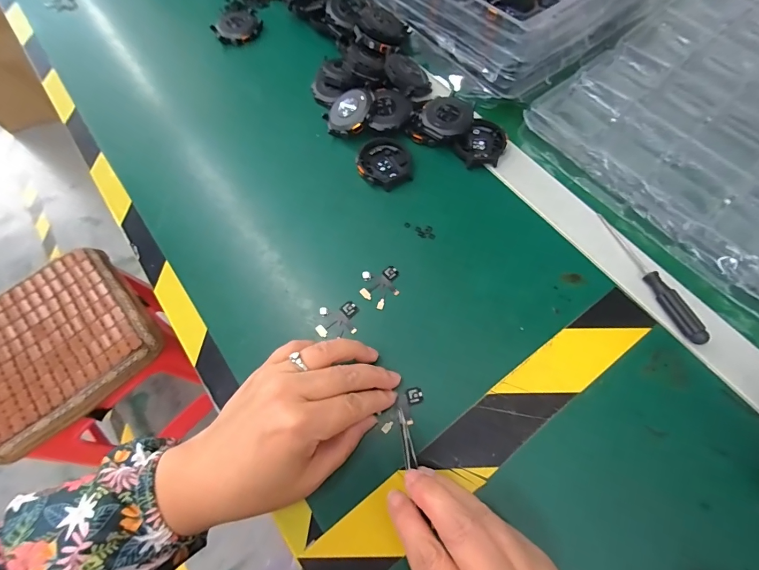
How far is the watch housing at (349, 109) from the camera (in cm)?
35.7
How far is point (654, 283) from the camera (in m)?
0.284
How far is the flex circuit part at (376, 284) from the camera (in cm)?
29.7
